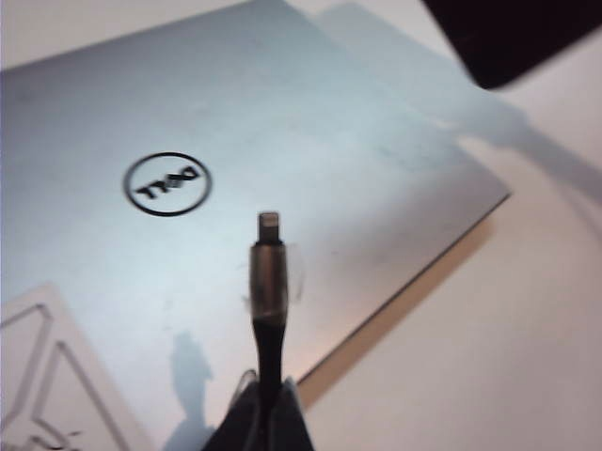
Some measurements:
Question: What's the range from the camera to the spot at 516,150 (metres)?
Answer: about 0.311 m

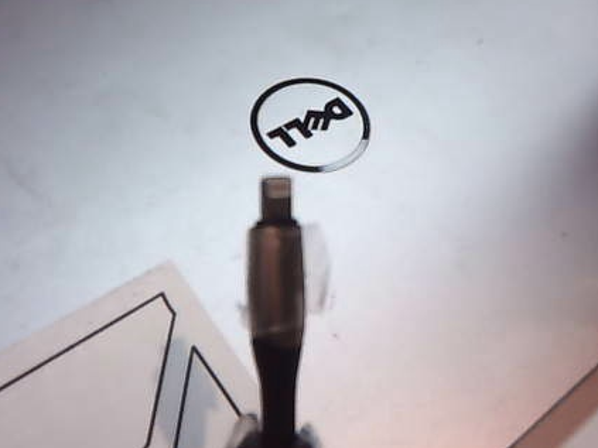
Question: What's the range from the camera to the spot at 130,249 (metres)?
Answer: about 0.186 m

